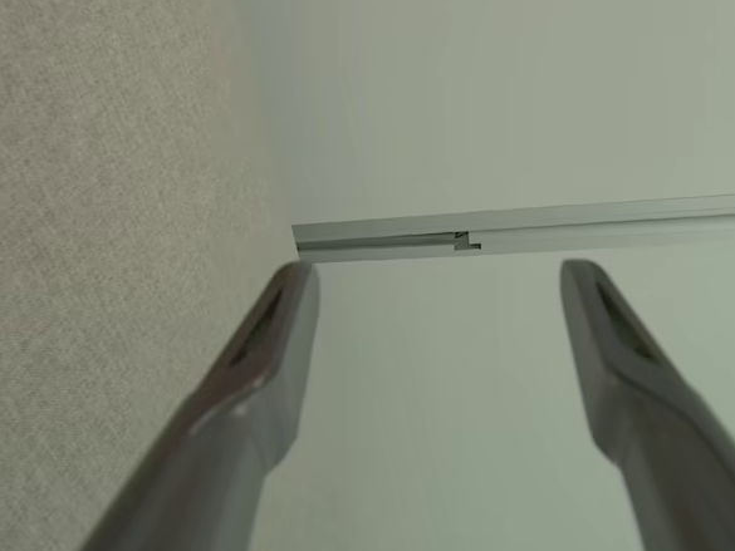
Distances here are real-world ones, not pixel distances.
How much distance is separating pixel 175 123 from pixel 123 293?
84 mm

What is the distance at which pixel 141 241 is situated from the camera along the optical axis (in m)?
0.246

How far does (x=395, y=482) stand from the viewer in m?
1.065

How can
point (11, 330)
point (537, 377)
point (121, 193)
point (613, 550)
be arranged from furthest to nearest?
point (613, 550) > point (537, 377) > point (121, 193) > point (11, 330)

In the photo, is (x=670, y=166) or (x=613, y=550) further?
(x=613, y=550)

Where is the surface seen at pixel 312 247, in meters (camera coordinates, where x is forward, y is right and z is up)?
(0.827, -0.070, 0.038)

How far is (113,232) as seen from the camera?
229 mm

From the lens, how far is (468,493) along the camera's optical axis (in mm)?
1058

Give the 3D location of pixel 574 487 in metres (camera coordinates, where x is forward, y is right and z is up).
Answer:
(1.021, 0.349, -0.357)

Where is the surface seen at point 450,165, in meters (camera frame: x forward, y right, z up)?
(0.726, 0.100, 0.134)

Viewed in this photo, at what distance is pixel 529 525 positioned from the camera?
108.5 cm

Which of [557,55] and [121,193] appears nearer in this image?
[121,193]

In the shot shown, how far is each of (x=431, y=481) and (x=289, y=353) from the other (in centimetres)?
102.8

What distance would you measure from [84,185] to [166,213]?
53mm

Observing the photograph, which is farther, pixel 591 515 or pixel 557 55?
pixel 591 515

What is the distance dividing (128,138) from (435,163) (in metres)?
0.523

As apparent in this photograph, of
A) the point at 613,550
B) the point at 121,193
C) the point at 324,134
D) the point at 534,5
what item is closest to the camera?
the point at 121,193

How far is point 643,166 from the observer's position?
69.4 centimetres

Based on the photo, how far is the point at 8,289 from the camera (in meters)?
0.182

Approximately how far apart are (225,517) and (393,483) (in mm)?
1049

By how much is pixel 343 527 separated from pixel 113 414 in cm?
37.9

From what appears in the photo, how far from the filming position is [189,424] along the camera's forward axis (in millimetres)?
78

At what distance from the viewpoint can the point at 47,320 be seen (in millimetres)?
196
